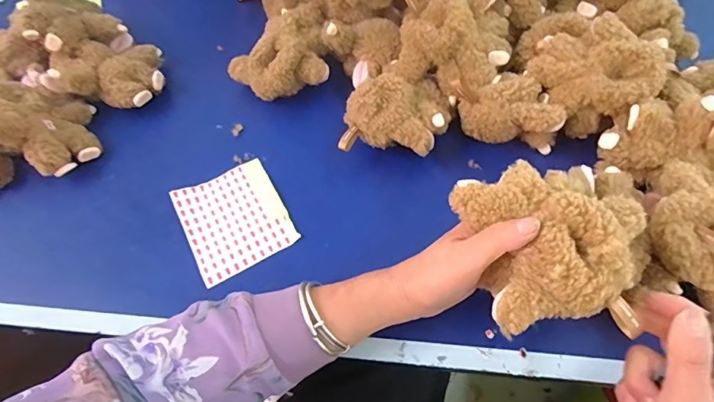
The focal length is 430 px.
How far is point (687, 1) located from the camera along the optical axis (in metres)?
0.58

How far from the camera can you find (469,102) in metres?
0.45

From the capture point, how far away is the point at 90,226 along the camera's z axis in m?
0.48

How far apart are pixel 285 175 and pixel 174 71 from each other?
0.799 feet

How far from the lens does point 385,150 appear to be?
0.47m

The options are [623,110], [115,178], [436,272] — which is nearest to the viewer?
[436,272]

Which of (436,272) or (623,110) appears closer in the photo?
(436,272)

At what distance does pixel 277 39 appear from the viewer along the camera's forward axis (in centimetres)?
51.5

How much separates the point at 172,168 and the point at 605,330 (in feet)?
1.54

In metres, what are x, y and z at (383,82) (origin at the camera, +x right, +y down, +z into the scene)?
(0.029, -0.120, 0.442)

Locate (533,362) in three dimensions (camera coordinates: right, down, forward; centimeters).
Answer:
(15.0, 13.6, 35.1)

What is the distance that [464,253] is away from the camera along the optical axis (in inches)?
12.01

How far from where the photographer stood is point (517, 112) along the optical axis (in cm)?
41.9

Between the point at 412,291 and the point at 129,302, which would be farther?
the point at 129,302

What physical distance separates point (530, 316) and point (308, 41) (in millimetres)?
400

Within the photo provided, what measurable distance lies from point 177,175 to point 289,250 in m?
0.17

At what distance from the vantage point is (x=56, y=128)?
0.51 metres

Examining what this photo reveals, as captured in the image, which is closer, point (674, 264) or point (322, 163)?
point (674, 264)

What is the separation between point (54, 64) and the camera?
1.789 feet

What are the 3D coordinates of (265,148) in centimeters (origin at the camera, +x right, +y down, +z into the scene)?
(-10.4, -6.0, 51.0)

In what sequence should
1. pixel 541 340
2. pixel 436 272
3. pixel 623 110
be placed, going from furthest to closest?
1. pixel 623 110
2. pixel 541 340
3. pixel 436 272

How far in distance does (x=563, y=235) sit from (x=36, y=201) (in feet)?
1.76

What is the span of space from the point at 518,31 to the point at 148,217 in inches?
18.21
